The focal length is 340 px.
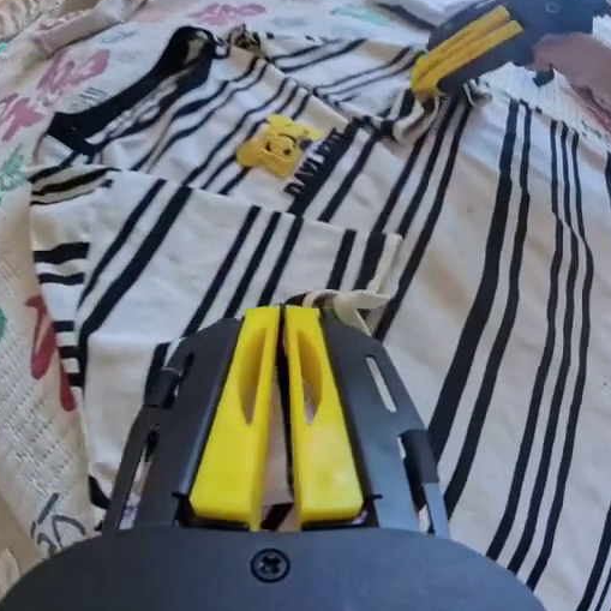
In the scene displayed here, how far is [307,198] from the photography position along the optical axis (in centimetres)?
25.1

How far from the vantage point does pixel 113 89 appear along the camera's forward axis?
0.318 meters

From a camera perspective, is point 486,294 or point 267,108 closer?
point 486,294

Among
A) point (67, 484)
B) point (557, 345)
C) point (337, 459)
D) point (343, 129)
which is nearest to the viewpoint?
point (337, 459)

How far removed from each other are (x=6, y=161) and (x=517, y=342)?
0.552m

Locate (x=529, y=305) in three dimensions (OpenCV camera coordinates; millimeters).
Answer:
(166, 0, 218)

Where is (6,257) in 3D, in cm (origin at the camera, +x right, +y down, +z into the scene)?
(-26.6, -4.2, 22.5)

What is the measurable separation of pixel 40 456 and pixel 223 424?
0.598 feet

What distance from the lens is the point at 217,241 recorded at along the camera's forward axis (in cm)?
23.2

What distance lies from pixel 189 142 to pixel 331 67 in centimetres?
20.4

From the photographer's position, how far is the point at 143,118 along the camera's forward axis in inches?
11.44

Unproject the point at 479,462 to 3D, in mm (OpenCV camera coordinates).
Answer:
(103, 91, 170)

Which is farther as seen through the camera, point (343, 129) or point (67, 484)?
point (343, 129)

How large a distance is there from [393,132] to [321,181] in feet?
0.317

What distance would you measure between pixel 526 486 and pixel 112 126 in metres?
0.466

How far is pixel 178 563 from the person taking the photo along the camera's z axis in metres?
0.043

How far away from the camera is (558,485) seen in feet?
0.525

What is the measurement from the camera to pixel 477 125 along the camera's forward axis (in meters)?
0.308

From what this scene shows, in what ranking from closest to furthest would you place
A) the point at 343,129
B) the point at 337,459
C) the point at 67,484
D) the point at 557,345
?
1. the point at 337,459
2. the point at 67,484
3. the point at 557,345
4. the point at 343,129

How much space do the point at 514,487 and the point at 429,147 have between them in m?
0.283

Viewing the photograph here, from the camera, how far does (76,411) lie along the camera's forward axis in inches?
6.83

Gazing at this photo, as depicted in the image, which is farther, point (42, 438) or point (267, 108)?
point (267, 108)

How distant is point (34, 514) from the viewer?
14.7 cm
